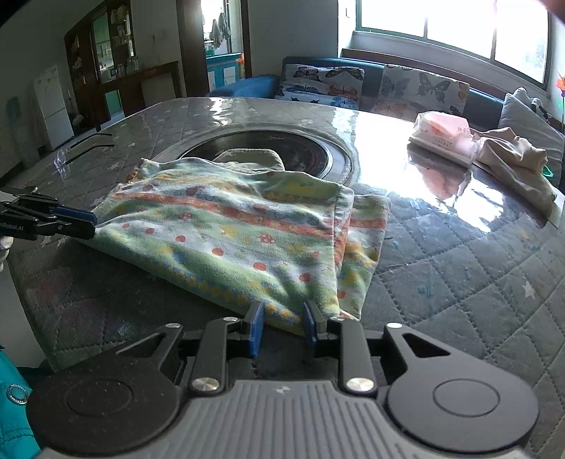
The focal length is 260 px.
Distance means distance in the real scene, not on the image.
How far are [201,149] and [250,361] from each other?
35.7cm

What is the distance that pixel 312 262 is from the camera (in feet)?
0.63

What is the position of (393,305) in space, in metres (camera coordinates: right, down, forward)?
(0.081, 0.045, 0.176)

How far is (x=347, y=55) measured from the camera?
5.596 feet

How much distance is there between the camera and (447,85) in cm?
122.2

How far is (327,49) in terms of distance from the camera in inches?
63.23

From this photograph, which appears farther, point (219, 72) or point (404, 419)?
point (219, 72)

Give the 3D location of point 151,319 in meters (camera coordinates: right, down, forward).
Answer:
(-0.098, 0.056, 0.176)

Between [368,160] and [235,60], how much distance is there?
3742 millimetres

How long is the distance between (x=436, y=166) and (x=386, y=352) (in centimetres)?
36.8

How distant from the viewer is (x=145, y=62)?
224.3 centimetres

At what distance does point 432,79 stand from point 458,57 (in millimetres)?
904

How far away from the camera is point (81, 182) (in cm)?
36.0

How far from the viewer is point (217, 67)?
9.244 ft

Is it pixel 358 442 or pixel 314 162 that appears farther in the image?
pixel 314 162

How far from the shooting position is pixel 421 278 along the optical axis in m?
0.20

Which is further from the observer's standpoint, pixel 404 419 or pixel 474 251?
pixel 474 251
